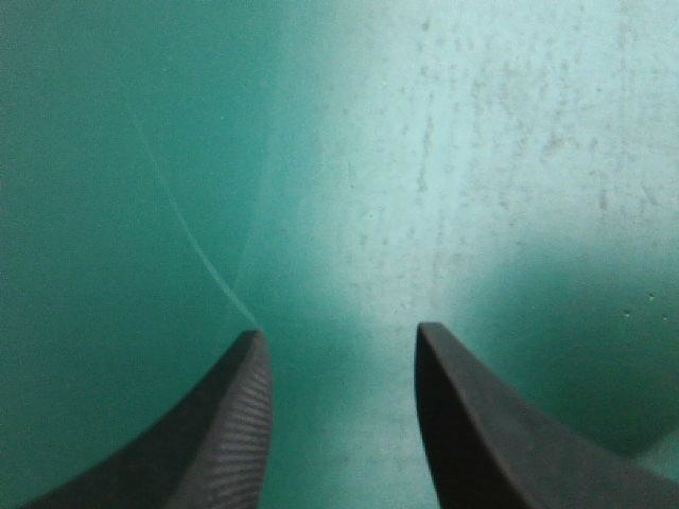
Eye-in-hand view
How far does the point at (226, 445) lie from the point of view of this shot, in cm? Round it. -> 8 centimeters
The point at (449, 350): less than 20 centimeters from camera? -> Yes
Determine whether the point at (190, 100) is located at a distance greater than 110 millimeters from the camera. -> Yes
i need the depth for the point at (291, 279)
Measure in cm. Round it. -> 22 centimeters
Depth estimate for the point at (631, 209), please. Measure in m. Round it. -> 0.23 meters
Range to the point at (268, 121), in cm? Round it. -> 23 centimeters
